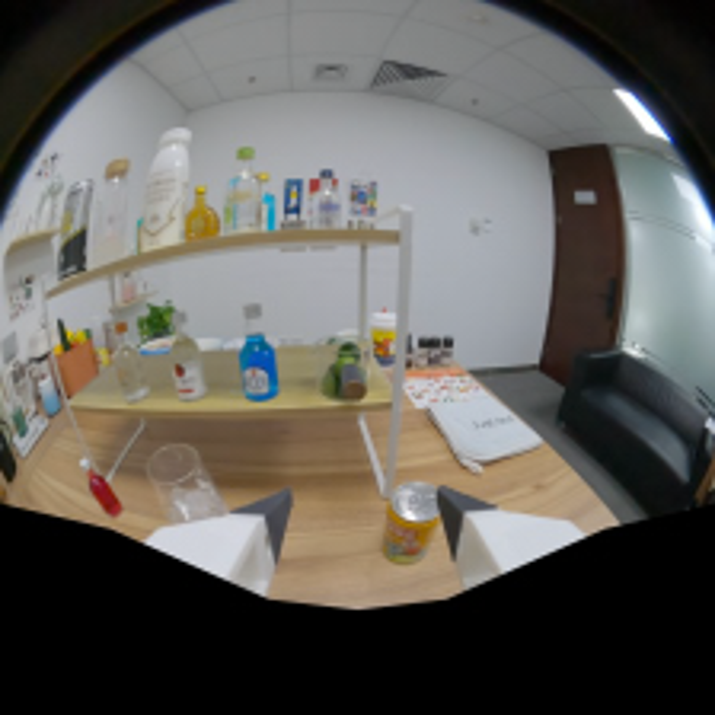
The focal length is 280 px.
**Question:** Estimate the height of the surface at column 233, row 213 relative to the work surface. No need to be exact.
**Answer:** about 0.35m

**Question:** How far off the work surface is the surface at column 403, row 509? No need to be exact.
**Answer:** about 0.09m

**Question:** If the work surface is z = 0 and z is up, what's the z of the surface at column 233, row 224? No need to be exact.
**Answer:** about 0.34m

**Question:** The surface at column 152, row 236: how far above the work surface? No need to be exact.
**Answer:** about 0.34m

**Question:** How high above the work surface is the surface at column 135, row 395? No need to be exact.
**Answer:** about 0.17m

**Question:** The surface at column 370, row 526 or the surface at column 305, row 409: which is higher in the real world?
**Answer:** the surface at column 305, row 409

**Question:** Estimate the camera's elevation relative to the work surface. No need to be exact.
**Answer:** about 0.30m

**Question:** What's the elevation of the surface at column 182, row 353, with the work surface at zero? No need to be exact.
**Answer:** about 0.22m

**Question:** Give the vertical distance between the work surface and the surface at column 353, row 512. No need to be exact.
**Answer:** about 0.00m

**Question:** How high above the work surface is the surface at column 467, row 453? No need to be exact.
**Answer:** about 0.02m

